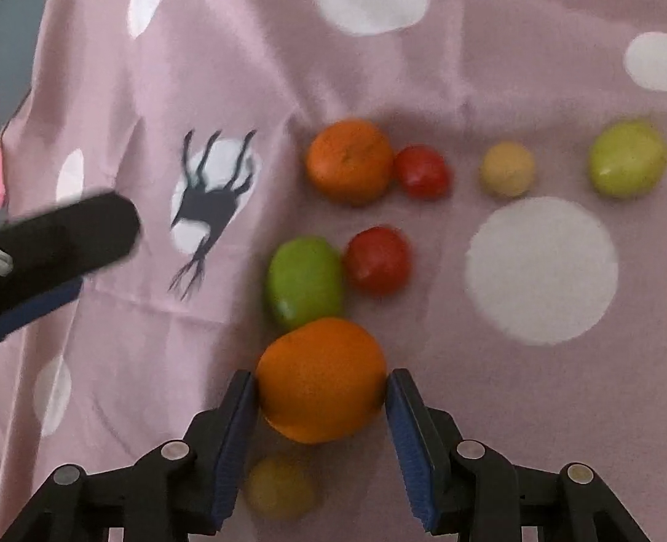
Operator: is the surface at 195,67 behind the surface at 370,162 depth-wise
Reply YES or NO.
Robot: YES
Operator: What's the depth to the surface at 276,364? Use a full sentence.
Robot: The depth of the surface at 276,364 is 11.4 cm.
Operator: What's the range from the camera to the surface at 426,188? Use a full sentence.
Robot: The image puts the surface at 426,188 at a depth of 16.4 cm.
